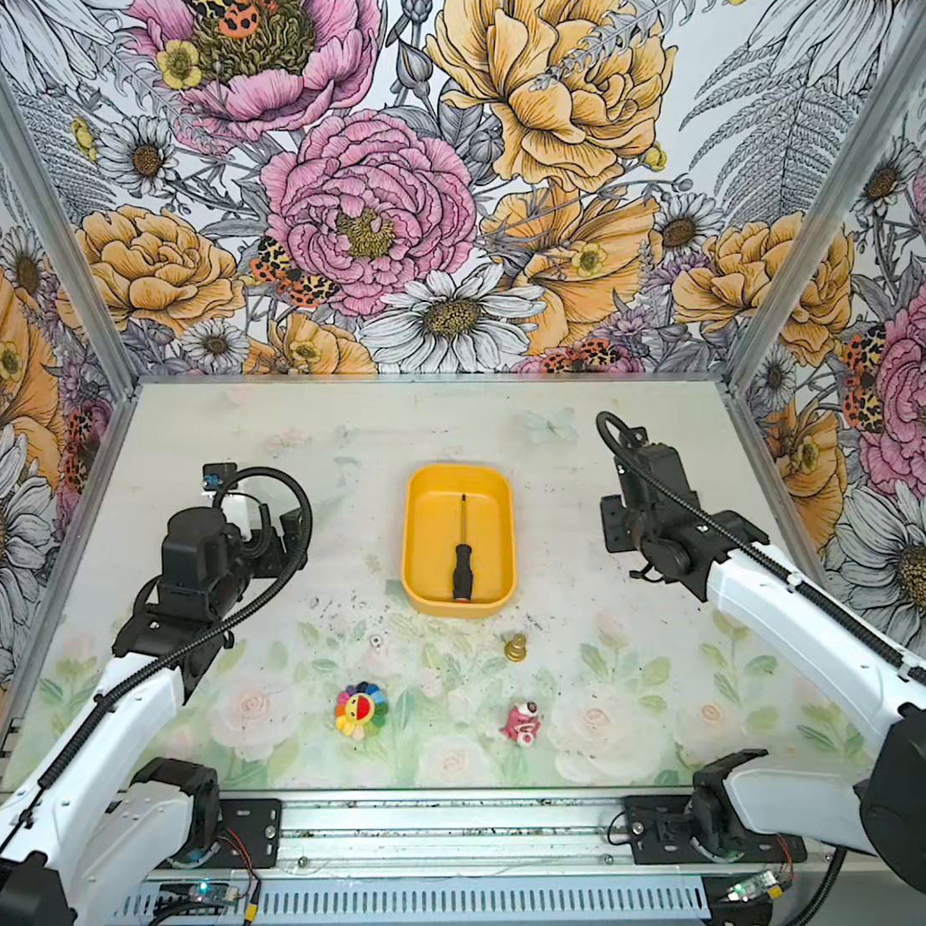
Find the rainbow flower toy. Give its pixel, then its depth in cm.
(361, 709), 83.4 cm
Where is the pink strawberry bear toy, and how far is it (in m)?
(523, 724), 0.794 m
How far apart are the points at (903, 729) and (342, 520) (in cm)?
76.2
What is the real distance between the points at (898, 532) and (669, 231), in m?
0.55
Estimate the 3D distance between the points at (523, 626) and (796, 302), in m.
0.73
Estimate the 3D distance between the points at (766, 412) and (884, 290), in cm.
33.2
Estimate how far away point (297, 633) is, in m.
0.92
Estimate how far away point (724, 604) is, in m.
0.57
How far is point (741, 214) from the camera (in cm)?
102.2
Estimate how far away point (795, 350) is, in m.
1.11
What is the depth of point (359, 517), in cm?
104.5
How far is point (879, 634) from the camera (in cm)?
48.3
